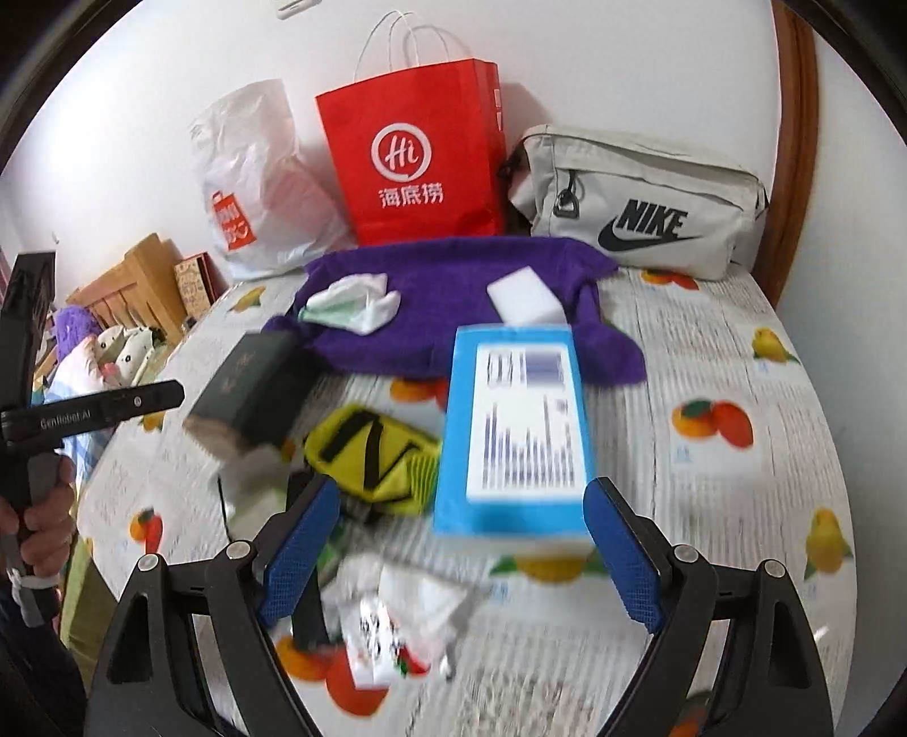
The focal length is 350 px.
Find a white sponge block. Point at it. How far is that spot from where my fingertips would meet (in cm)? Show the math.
Where the fingertips would meet: at (463, 482), depth ≈ 12.9 cm
White sponge block: at (521, 297), depth ≈ 30.5 cm
Ahead = object depth - fingertip depth = 30.5 - 12.9 = 17.6 cm
Right of the fingertips ≈ 5.3 cm
Down from the fingertips ≈ -11.6 cm
Total distance = sqrt(ahead^2 + right^2 + down^2) = sqrt(17.6^2 + 5.3^2 + (-11.6)^2) = 21.7 cm
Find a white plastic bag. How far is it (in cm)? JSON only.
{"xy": [272, 216], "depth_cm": 40.5}
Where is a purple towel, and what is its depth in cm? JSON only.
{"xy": [442, 280], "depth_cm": 41.7}
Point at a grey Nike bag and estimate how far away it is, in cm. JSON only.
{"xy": [669, 206], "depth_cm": 32.8}
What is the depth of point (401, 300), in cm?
39.4
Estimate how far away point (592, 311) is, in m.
0.303
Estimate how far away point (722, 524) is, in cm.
18.5
